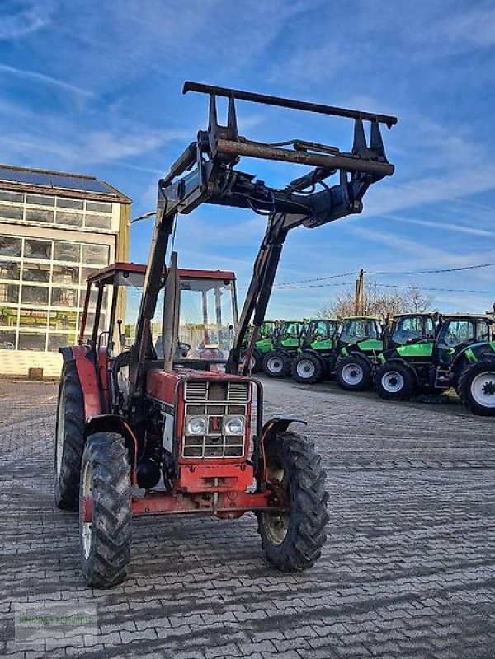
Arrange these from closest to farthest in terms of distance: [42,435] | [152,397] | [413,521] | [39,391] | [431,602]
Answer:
[431,602] < [152,397] < [413,521] < [42,435] < [39,391]

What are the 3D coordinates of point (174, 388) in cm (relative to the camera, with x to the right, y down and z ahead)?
(-48, 39, 464)

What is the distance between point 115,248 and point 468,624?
54.8 feet

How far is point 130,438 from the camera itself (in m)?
4.80

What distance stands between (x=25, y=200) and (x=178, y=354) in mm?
14882

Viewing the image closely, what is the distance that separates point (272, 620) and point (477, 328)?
13.9 metres

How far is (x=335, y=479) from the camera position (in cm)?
779

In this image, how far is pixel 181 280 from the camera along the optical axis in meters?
5.84

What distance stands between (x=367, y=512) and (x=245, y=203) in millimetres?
3301

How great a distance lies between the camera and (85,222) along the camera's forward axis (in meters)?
19.4

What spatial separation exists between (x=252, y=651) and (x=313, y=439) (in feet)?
23.5

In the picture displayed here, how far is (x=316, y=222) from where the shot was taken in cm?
479

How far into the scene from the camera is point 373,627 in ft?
12.7

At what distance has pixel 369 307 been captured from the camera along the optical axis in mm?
49906

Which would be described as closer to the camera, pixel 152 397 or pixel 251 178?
pixel 251 178

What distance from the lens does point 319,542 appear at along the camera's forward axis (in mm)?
4461

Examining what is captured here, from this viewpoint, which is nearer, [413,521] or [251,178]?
[251,178]

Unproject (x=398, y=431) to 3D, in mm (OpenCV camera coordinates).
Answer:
(2573, 1741, 11961)

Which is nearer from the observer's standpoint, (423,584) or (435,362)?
(423,584)

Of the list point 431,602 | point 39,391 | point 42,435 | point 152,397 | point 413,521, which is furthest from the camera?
point 39,391

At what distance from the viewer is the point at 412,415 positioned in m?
14.3

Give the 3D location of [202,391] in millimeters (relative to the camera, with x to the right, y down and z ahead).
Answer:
(-293, 406, 4566)

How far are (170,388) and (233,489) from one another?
800 millimetres
